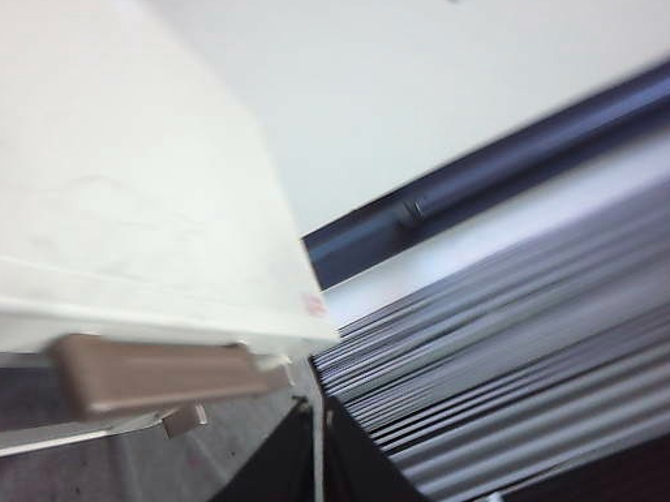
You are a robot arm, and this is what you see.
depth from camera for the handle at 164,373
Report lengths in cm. approximately 22.1 cm
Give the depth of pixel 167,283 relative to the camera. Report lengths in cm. approximately 22.7 cm
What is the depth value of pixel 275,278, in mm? approximately 361 mm
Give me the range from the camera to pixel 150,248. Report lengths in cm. approximately 22.7 cm
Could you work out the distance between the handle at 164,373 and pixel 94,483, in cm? approximately 27.7 cm
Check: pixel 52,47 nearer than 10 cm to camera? no
